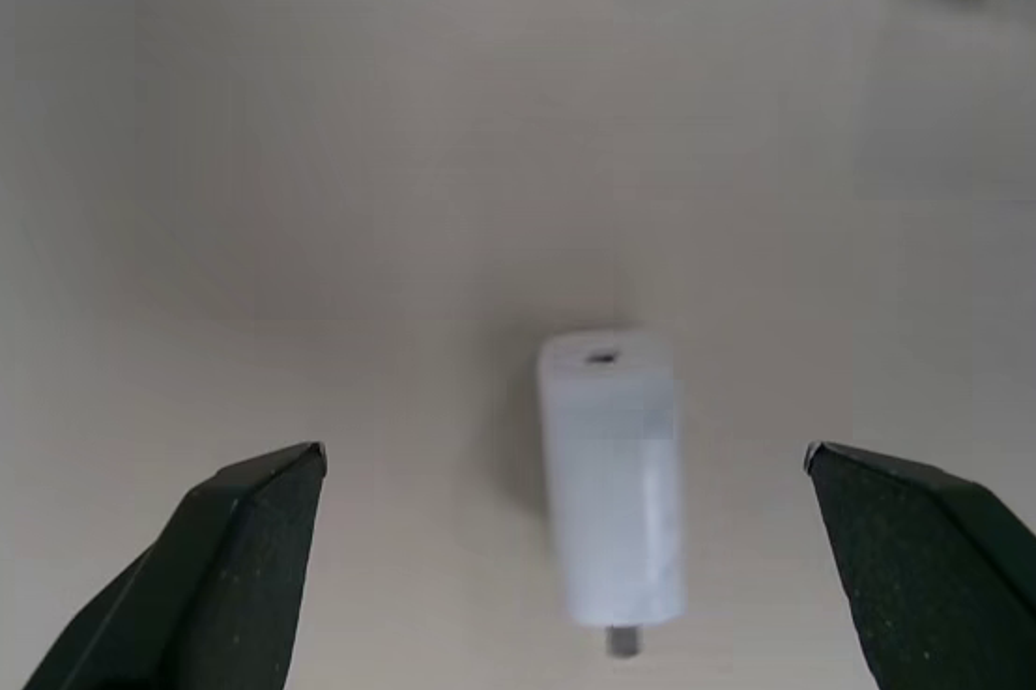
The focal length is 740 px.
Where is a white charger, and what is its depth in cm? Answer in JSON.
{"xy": [610, 475], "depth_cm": 12.7}
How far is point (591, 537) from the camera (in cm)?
13.2
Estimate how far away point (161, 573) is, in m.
0.065
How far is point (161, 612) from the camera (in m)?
0.062
